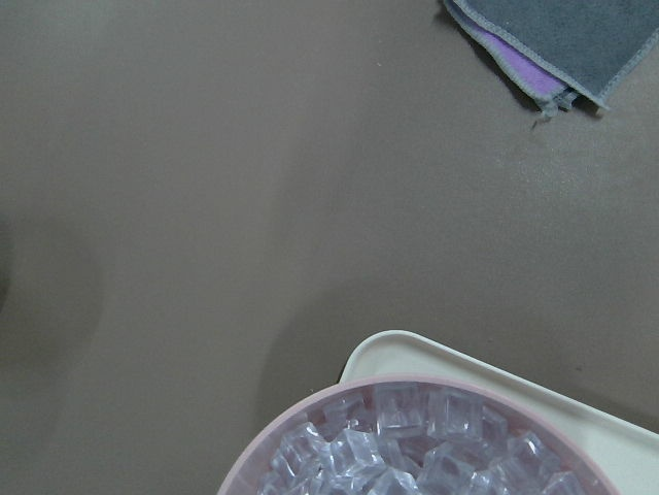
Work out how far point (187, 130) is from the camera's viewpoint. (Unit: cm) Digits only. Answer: 36.5
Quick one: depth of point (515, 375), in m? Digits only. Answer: 0.296
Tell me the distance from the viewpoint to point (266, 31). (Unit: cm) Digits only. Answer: 36.5
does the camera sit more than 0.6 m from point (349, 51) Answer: Nope.
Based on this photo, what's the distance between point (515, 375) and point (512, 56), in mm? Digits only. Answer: 211
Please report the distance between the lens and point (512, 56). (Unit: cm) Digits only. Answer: 32.2
